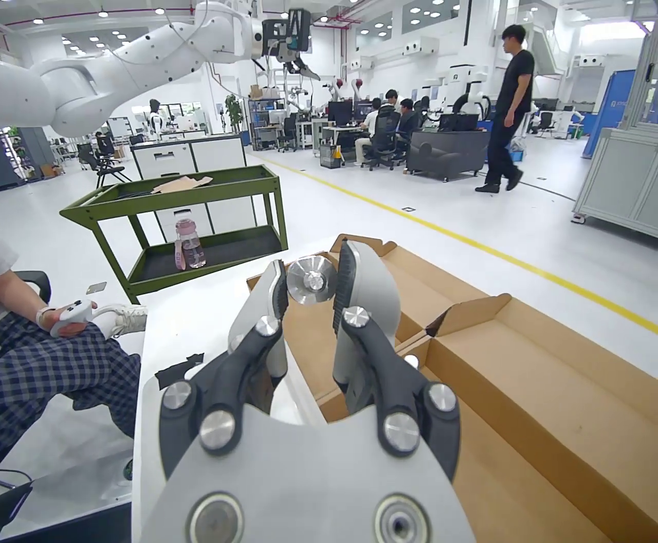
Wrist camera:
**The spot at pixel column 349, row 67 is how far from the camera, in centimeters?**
599.8

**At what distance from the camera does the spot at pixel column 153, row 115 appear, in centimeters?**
523.7

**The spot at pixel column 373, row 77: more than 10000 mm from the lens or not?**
No

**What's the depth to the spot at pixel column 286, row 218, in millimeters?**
2643

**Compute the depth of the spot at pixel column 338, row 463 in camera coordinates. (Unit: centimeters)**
5.2

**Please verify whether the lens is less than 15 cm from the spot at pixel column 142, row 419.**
No

